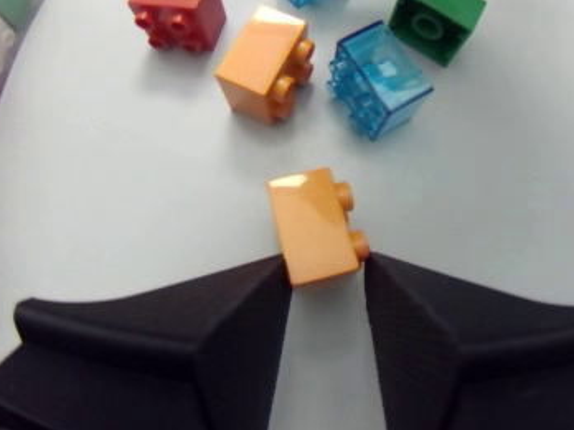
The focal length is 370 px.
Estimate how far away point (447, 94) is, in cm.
15.3
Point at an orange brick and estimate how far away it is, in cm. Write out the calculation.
Pixel: (314, 228)
Edges: (301, 174), (332, 276)
Size in the image = sqrt((332 - 301)**2 + (276 - 174)**2) = 107 px
True size ~ 2.9 cm
Distance from the camera = focal length * true size / size in the image = 370 * 2.9 / 107 = 10.0 cm
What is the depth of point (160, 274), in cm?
12.8
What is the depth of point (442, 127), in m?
0.149
